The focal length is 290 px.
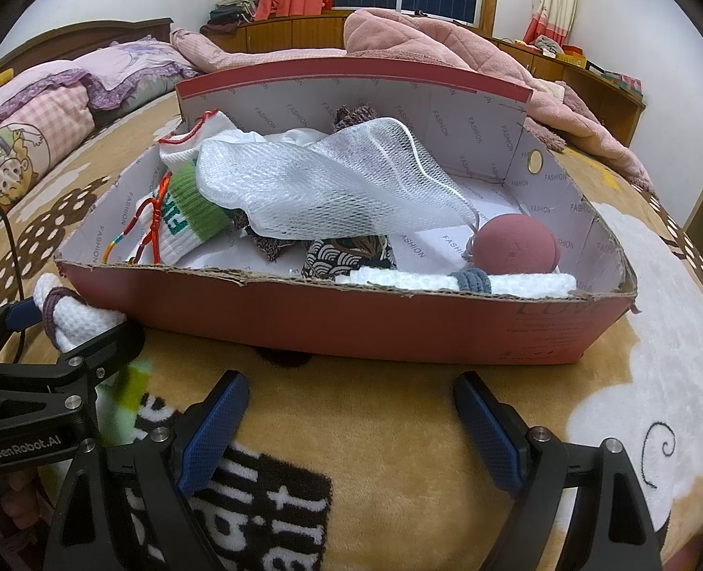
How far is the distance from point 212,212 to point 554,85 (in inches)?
33.11

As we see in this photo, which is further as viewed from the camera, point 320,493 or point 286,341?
point 286,341

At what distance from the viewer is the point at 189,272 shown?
3.14 inches

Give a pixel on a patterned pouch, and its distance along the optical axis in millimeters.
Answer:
[348, 257], 114 millimeters

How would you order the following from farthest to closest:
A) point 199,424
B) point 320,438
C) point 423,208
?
point 423,208 → point 320,438 → point 199,424

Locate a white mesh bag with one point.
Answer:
(324, 187)

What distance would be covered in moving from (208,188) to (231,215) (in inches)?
2.19

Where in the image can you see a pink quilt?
(447, 41)

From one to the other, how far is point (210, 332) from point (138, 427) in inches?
2.27

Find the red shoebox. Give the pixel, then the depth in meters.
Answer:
[352,318], 0.089 meters

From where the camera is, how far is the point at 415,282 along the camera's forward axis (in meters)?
0.102

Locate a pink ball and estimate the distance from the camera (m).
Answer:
(515, 248), 0.115 m

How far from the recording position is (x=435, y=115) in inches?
7.05

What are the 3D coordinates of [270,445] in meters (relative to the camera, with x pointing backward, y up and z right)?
(-0.093, -0.059, -0.030)

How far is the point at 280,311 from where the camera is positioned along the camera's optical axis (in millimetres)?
91

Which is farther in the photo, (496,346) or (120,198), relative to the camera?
(120,198)

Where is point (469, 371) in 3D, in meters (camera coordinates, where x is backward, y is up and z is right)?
(-0.106, -0.034, 0.047)

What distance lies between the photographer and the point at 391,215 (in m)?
0.109

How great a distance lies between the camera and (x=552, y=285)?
9.8cm

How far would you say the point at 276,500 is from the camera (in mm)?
79

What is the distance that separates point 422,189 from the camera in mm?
130

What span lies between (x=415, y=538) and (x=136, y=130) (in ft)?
2.470
